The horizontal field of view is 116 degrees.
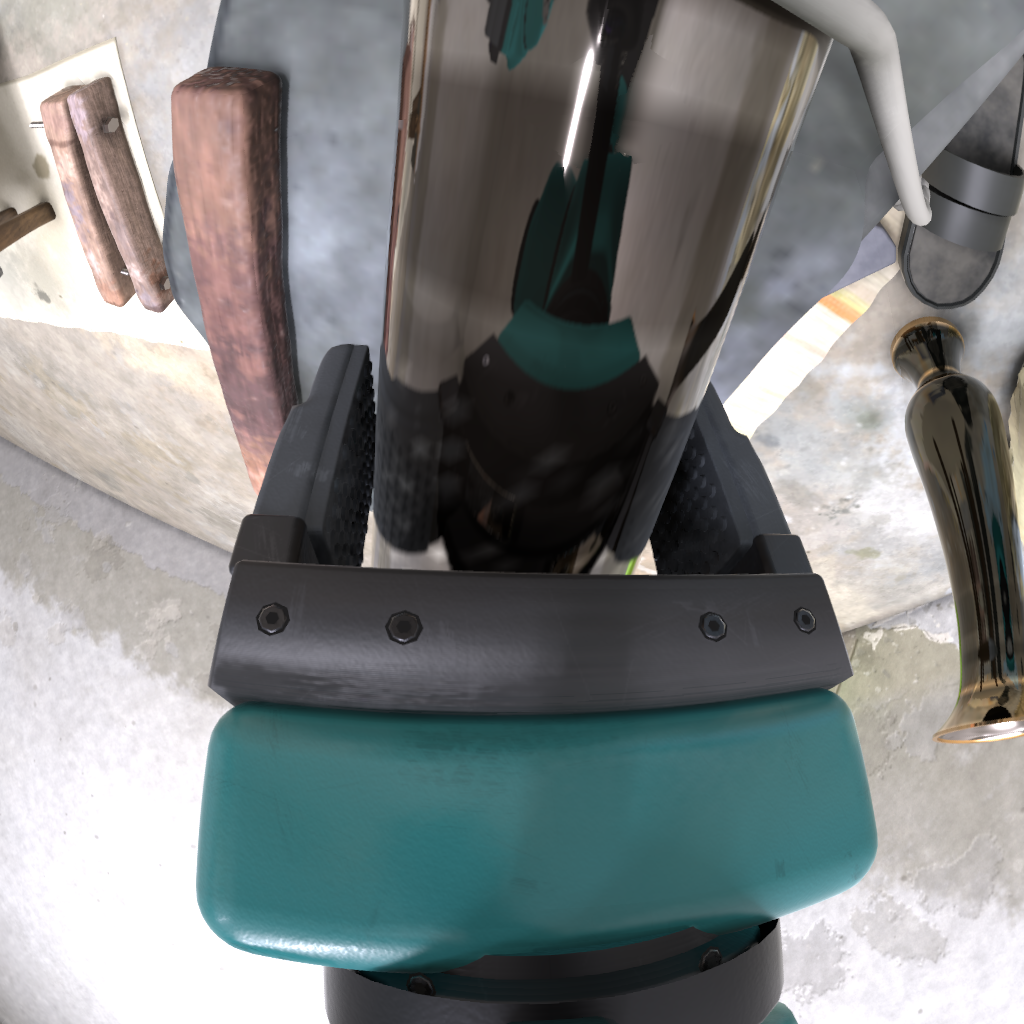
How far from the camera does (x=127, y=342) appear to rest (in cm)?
65.8

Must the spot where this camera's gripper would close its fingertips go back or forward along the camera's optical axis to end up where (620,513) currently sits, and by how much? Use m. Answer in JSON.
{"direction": "back", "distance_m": 0.044}

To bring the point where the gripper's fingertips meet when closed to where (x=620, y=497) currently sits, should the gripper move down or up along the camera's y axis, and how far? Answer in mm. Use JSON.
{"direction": "down", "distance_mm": 24}

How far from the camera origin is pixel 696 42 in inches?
1.11

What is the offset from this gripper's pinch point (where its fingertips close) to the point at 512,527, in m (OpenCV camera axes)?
(-0.001, 0.029, -0.046)

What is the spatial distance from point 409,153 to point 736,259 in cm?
4.1

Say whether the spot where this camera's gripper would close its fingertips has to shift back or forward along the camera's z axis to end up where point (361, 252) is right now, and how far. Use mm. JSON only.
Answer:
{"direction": "forward", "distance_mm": 22}

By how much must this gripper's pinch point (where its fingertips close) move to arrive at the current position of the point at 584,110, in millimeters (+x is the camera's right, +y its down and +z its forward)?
(5, -10, -93)

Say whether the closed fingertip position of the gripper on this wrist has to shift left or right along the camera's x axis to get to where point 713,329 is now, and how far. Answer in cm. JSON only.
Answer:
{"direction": "right", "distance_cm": 2.5}

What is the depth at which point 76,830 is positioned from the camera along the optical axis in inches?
43.02

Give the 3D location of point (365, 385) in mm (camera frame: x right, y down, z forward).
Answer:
(-32, -28, 106)

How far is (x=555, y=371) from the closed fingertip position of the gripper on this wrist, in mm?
70

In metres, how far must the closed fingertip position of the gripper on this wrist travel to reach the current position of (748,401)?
0.433

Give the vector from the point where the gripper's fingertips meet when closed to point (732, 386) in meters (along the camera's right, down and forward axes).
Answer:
(0.075, -0.018, 0.033)

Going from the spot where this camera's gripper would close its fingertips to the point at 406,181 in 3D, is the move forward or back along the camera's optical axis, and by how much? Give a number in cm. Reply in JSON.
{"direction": "back", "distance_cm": 7.7}

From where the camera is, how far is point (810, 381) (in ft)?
1.405

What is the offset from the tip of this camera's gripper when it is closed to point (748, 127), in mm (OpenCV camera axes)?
(22, -12, -93)

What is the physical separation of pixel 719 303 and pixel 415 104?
44 mm

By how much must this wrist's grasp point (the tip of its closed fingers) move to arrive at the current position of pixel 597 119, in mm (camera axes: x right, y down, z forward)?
(6, -10, -93)

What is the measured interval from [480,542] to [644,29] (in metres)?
0.077
